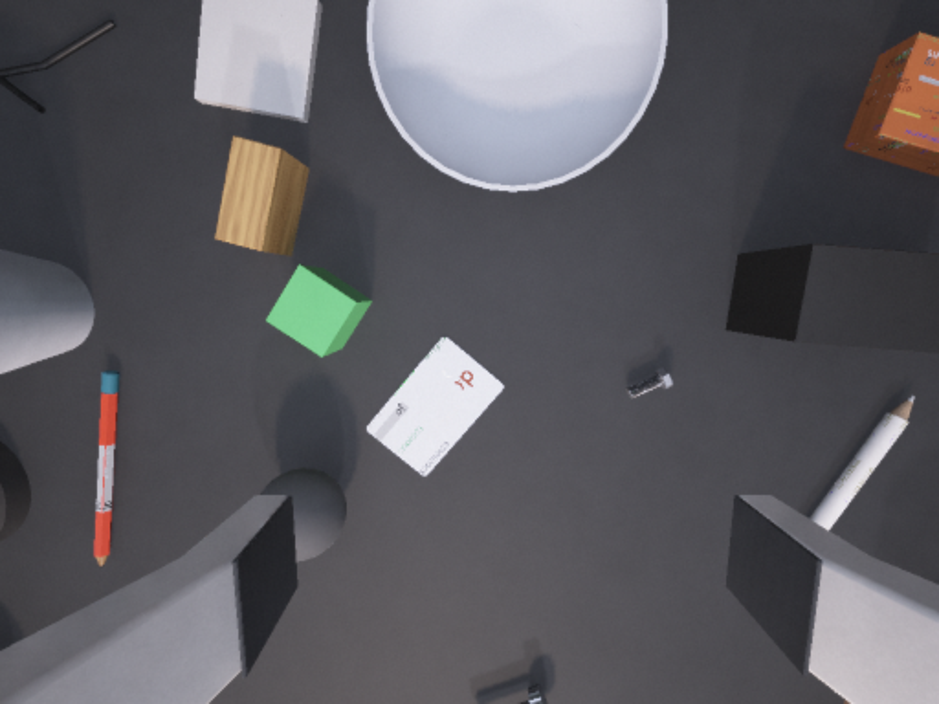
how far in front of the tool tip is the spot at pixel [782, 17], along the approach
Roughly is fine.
Depth-wise, along the approach, the spot at pixel [782, 17] lies in front of the fingers by 20 cm.

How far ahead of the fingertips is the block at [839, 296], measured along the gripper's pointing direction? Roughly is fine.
For the fingertips to be even with the block at [839, 296], the arm must advance 13 cm.

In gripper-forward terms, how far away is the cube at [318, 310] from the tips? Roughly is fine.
Along the gripper's pointing direction, the cube at [318, 310] lies ahead of the fingertips by 17 cm.

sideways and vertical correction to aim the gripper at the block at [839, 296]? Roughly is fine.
The sideways and vertical offset from the gripper's axis to the block at [839, 296] is 18 cm right and 5 cm up.

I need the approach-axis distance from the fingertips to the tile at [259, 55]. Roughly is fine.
Counting only the direction the gripper points, the tile at [259, 55] is ahead of the jaw tips by 20 cm.

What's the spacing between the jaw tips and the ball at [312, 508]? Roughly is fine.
The ball at [312, 508] sits 20 cm from the gripper's fingertips.

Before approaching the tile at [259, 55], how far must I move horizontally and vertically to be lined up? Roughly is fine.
The end effector points straight at the tile at [259, 55] after shifting 14 cm left and 19 cm up.

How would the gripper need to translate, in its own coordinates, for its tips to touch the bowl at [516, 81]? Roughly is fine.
Relative to the gripper's fingertips, the bowl at [516, 81] is positioned 2 cm right, 18 cm up and 20 cm forward.

